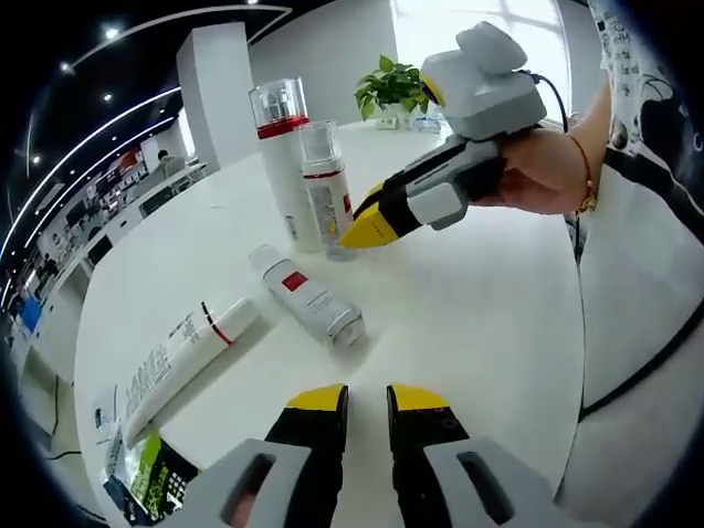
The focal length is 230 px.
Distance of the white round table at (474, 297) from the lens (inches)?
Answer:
Approximately 6.2 inches
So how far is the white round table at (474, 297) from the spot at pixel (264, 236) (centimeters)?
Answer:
Approximately 24.0 centimeters
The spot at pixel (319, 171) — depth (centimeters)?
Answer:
Approximately 15.9 centimeters
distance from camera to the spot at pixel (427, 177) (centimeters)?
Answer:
Approximately 13.8 centimeters
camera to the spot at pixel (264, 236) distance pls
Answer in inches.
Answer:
Approximately 10.8 inches
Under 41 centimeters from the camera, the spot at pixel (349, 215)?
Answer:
Yes
